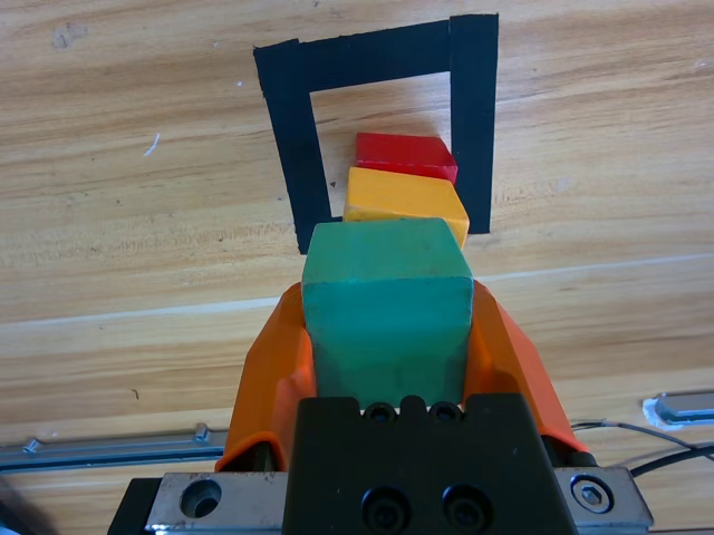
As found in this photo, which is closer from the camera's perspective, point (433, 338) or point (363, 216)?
point (433, 338)

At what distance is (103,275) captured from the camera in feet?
0.820

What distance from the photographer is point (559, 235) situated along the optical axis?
23.2 cm

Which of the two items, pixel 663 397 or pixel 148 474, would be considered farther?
pixel 148 474

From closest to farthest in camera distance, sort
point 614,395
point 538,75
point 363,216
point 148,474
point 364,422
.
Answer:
point 364,422 < point 363,216 < point 538,75 < point 614,395 < point 148,474

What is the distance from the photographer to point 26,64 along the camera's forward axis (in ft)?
0.621

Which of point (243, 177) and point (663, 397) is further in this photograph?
point (663, 397)

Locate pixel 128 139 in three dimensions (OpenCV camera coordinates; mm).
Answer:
(-108, -62, 207)

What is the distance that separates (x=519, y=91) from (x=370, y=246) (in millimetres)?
123

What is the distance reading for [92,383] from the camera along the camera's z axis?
0.299 metres

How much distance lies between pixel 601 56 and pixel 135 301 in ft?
0.888

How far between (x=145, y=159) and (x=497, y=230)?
0.593 ft

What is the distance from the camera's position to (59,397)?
308 mm

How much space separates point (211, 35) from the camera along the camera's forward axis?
182 mm

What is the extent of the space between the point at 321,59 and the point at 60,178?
14.4cm

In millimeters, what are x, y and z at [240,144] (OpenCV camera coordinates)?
(-55, -60, 208)

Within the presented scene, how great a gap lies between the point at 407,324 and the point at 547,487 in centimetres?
5.5

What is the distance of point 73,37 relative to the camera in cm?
18.3

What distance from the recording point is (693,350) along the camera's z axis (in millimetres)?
276

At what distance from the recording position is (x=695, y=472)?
0.348 metres

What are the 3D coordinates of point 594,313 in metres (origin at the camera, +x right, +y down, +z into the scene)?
(0.143, 0.026, 0.261)

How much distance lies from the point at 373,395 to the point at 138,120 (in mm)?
169

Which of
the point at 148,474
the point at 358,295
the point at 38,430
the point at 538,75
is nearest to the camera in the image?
the point at 358,295
